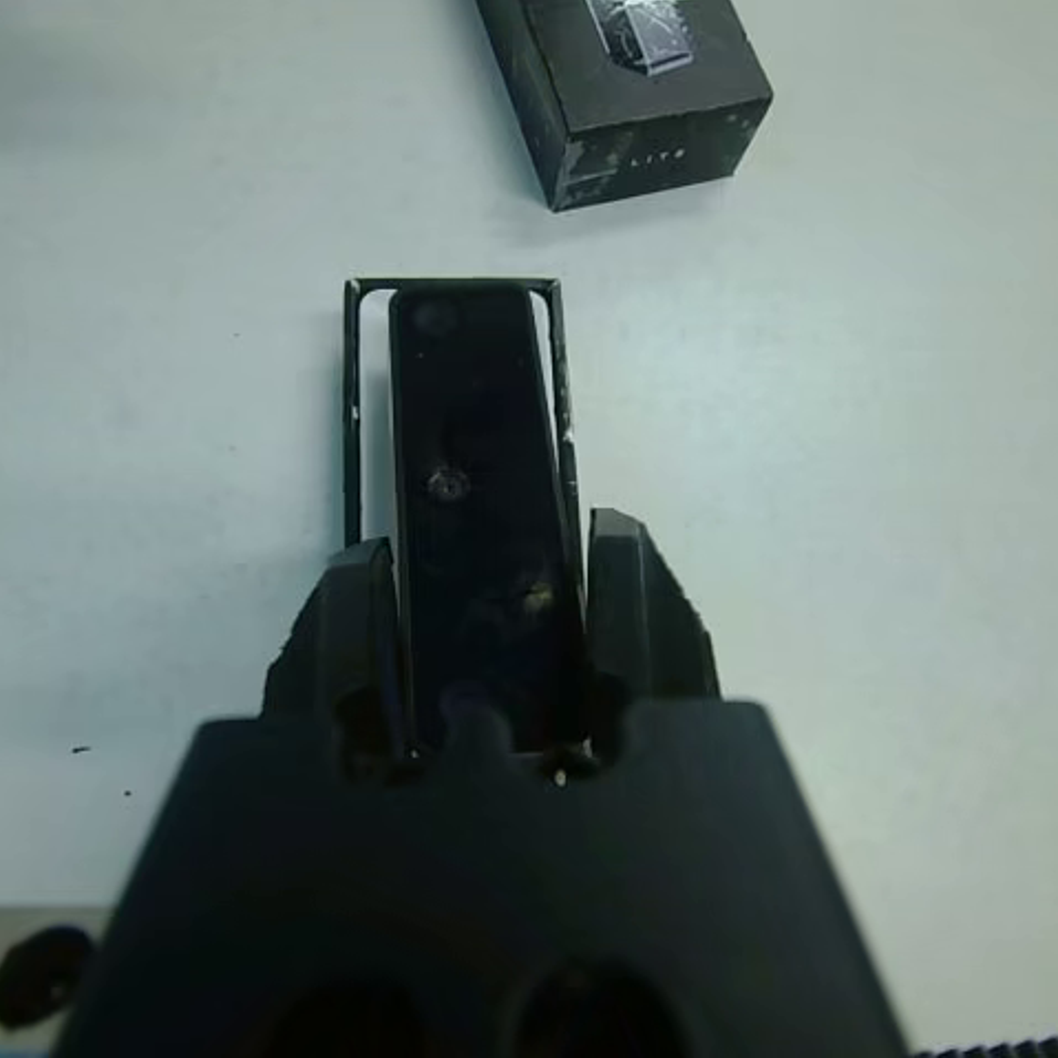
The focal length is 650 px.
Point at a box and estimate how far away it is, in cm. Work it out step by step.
Position in the image: (641, 96)
Edge pixels: (514, 106), (754, 56)
Span in the image = √((754 - 514)² + (106 - 56)²) = 245 px
Physical span ≈ 6.1 cm
Distance = focal length × physical span / span in the image = 650 × 6.1 / 245 = 16.2 cm
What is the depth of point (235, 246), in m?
0.17
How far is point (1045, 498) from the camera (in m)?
0.17
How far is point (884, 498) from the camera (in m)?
0.17
